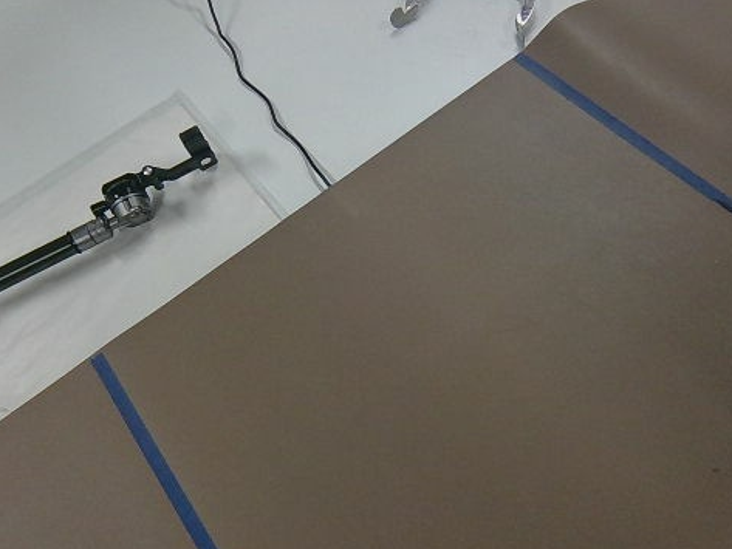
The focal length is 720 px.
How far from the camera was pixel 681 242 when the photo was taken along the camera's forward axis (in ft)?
1.567

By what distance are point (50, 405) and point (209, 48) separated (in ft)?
1.555

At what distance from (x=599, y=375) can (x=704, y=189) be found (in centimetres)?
15.8

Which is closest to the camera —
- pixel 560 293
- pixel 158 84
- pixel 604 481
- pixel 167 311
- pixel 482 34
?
pixel 604 481

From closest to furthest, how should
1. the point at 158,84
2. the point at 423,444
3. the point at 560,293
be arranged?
1. the point at 423,444
2. the point at 560,293
3. the point at 158,84

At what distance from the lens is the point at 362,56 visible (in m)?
0.773

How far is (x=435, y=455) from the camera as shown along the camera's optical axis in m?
0.436

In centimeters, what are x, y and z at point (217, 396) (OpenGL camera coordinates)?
(-10.0, -8.2, -48.3)

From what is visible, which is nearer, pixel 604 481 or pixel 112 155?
pixel 604 481

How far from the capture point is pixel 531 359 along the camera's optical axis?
45.6cm

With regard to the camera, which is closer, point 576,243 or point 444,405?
point 444,405

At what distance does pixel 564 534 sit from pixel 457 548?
0.060 metres

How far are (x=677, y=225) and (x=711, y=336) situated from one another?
0.084 meters

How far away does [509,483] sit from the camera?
419mm

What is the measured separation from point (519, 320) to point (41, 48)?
27.79 inches

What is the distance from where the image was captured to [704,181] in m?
0.497

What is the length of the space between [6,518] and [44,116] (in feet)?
1.645

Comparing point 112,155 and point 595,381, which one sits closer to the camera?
point 595,381

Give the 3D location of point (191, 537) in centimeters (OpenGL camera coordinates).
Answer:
(-10.7, -16.2, -43.8)

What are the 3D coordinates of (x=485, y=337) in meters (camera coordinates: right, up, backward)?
(0.078, -0.042, -0.469)

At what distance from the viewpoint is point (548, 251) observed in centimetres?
49.3

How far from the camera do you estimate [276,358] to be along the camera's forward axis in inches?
19.28

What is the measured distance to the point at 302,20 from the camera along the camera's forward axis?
32.24 inches
